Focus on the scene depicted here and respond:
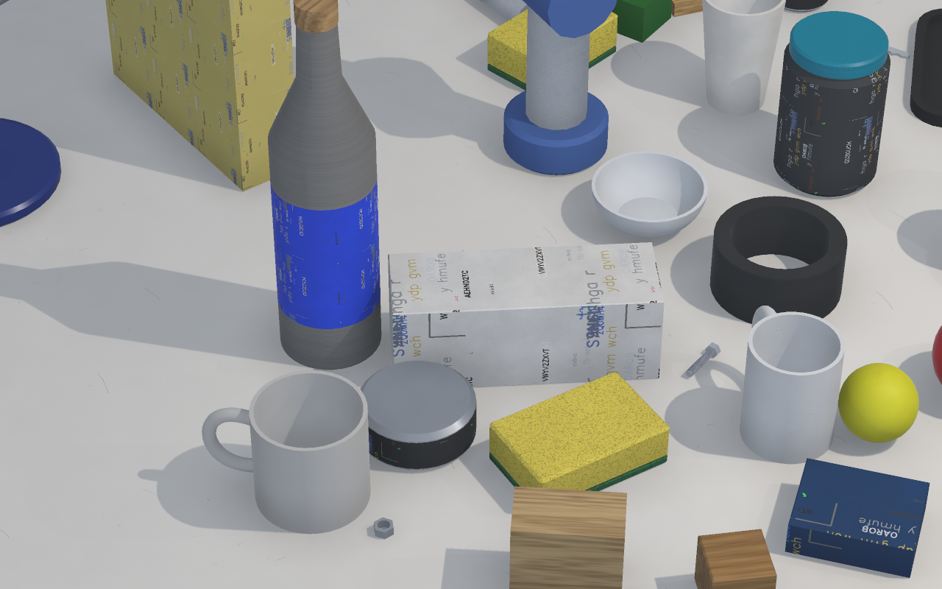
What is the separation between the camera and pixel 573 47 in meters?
1.985

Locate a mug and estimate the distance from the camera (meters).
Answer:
[790,386], 1.741 meters

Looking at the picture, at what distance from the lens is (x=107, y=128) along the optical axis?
2.093 m

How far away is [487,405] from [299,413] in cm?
14.9

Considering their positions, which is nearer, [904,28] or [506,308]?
[506,308]

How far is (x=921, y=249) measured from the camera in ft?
6.471

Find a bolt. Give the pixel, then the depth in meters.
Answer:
(703,358), 1.864 meters

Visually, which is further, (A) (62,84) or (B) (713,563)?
(A) (62,84)

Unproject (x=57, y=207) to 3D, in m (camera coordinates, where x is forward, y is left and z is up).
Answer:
(2.012, 0.330, 0.069)

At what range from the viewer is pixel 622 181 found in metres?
2.014

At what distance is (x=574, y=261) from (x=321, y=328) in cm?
19.1

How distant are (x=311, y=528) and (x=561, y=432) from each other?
18.7 centimetres

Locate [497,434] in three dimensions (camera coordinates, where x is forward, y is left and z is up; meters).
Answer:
(1.765, -0.018, -0.098)

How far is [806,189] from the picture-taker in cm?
201.7

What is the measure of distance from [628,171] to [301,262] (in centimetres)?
33.5

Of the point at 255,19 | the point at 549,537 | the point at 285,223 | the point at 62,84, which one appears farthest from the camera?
the point at 62,84

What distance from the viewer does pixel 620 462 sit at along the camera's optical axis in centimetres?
176.0

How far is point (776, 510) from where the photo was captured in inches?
69.02

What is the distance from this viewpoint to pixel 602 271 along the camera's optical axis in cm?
183.5
